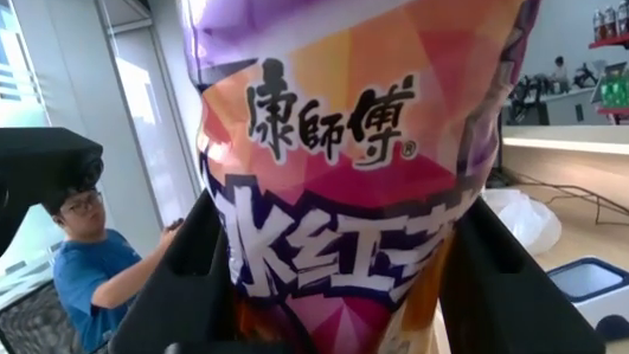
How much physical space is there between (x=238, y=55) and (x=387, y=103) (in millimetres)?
24

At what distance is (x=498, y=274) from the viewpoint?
8.2cm

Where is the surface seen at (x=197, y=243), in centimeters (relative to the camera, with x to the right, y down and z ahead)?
(-2.7, 1.5, 8.9)

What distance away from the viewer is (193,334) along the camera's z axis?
69 millimetres

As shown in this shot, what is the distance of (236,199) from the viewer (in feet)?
0.226

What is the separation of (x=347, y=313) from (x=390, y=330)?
0.51 inches

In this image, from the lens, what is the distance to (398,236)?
0.235 ft

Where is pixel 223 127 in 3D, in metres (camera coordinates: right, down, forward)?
(-0.015, -0.008, 0.064)

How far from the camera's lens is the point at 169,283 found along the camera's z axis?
0.078 m

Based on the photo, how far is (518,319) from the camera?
0.072 m

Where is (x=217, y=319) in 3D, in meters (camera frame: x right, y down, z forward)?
(-0.018, 0.027, 0.074)

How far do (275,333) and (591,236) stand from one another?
86.3 cm

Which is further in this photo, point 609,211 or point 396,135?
point 609,211

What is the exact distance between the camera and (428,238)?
7.4cm

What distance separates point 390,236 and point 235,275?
0.032 meters

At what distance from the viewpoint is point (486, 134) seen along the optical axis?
0.068 meters

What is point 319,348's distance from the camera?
0.277ft

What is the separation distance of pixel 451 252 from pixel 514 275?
1.6 centimetres

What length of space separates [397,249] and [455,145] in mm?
22

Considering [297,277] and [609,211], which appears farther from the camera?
[609,211]
